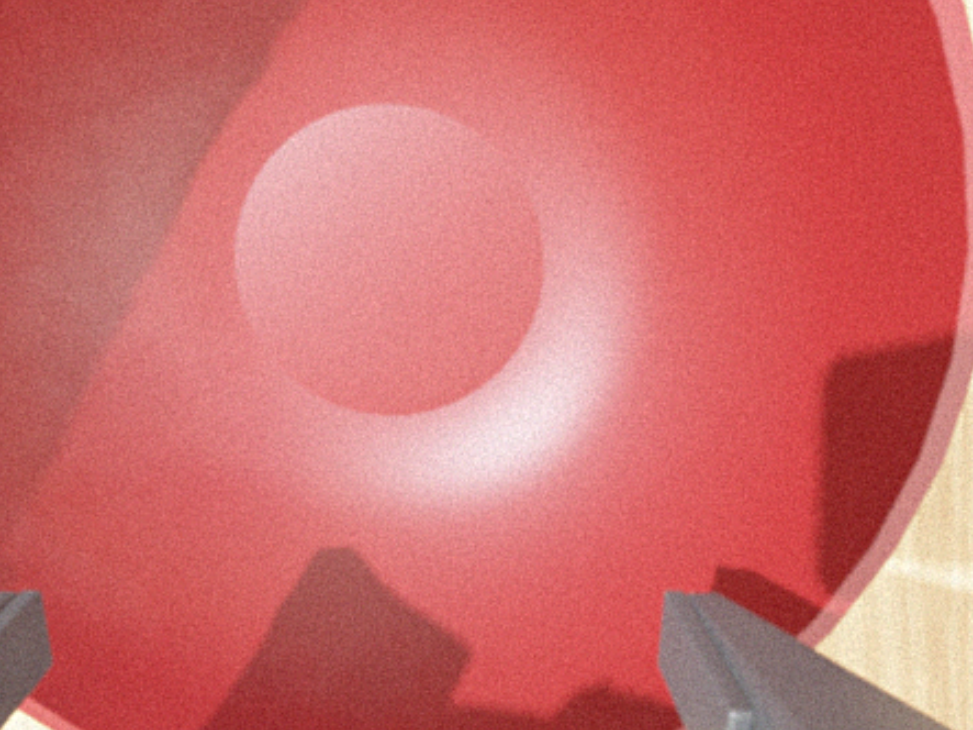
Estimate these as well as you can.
What forward advance puts the fingertips level with the spot at (359, 585)? (in mm) -> Around 46 mm forward.
How far into the scene is the bowl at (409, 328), counting from the camera? (in mm) -> 145 mm, roughly.
Could you tell me how far to the left or right the spot at (137, 89) is from the fingers? (in mm) -> 41 mm to the left, more or less.
How much does the wrist need to advance for the fingertips to be even with the spot at (341, 720)? (in mm) -> Roughly 24 mm.
how much to nudge the hand left or right for the bowl
(in mm) -> About 5 mm to the right, I think.
